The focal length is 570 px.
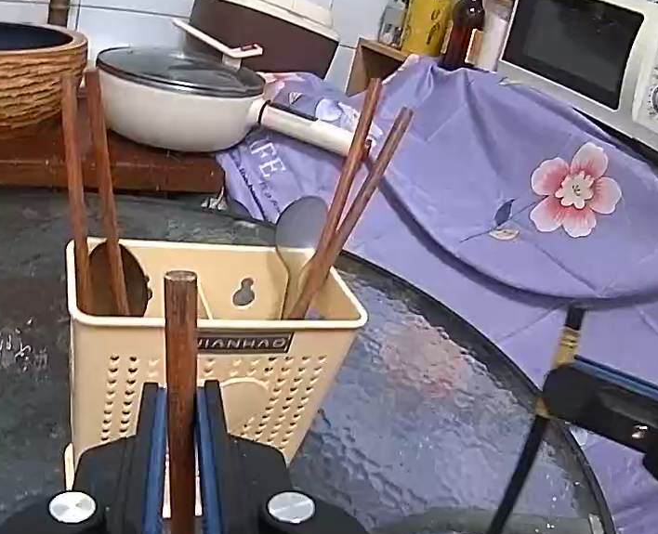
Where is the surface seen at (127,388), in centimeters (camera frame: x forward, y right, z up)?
(24.8, -9.2, -5.8)

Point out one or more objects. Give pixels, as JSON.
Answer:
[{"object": "brown chopstick", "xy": [182, 517]}]

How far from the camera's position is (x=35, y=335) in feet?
1.374

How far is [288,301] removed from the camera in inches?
13.01

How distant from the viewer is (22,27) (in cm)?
90.0

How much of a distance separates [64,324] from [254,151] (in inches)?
21.14

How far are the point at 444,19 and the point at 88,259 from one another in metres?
1.212

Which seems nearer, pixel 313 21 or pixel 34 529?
pixel 34 529

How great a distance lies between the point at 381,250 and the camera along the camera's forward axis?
2.932 ft

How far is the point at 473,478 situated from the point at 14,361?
0.379 metres

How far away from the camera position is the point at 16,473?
30.3cm

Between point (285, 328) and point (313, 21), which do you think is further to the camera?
point (313, 21)

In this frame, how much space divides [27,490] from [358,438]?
25.0cm

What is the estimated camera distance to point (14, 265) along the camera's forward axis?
1.623 ft

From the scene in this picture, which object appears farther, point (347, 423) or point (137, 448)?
point (347, 423)

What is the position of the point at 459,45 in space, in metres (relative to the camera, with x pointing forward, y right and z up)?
(1.145, 0.301, 0.463)

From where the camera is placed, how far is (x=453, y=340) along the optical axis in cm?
61.4

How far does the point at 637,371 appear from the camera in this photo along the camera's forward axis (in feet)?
2.338
